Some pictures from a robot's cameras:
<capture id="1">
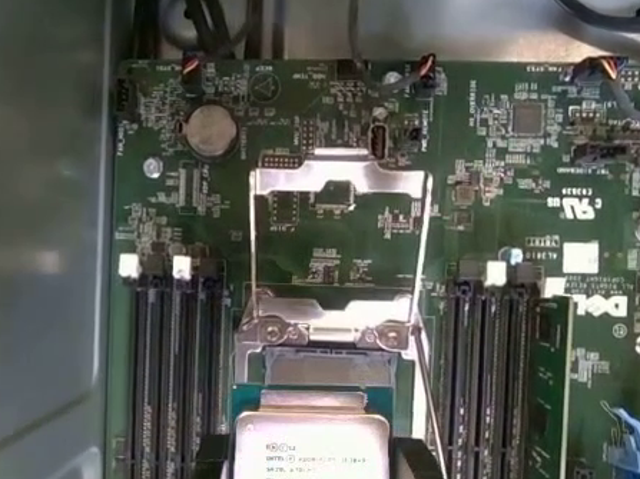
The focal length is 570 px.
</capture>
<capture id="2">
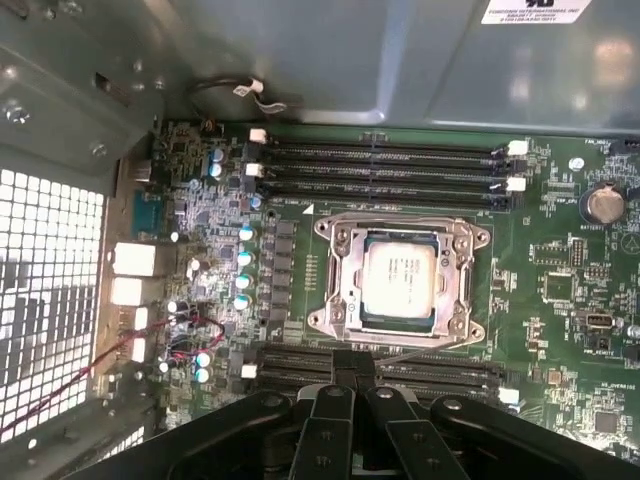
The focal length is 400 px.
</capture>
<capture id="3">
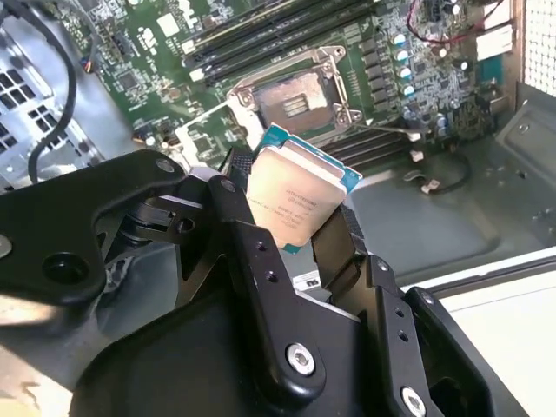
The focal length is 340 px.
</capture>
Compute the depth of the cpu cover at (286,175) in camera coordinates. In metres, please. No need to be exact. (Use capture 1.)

0.19 meters

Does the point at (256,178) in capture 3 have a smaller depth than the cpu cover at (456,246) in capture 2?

Yes

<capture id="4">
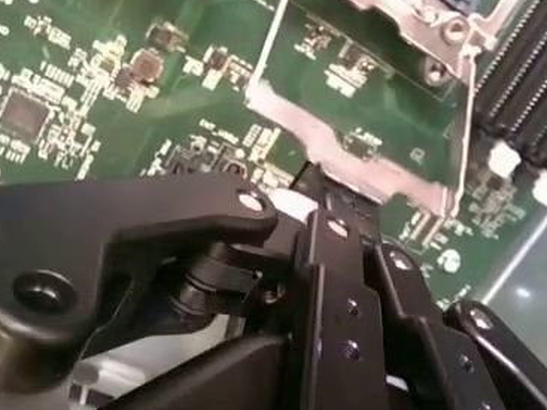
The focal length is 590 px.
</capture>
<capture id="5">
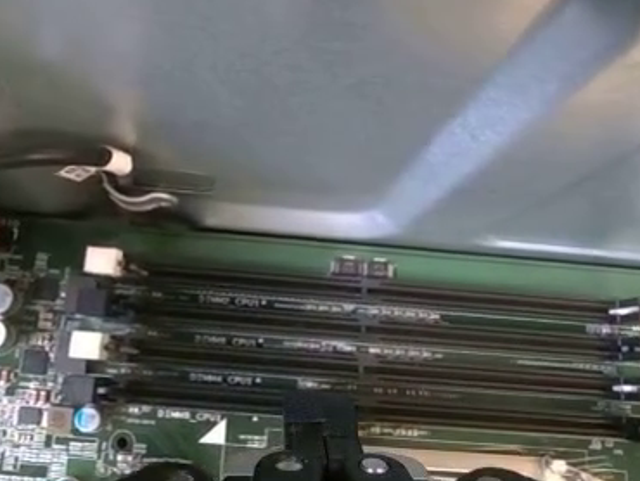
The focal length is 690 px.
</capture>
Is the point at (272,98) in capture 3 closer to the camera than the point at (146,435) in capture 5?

No

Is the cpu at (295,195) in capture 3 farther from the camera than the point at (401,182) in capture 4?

No

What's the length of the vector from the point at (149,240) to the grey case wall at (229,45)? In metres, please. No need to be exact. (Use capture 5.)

0.10 meters

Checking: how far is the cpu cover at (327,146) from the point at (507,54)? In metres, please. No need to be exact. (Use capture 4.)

0.06 meters

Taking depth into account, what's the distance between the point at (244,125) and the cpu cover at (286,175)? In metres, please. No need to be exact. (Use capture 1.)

0.05 meters

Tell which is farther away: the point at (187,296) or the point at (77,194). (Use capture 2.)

The point at (187,296)

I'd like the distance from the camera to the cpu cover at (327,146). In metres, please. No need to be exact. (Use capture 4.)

0.19 meters

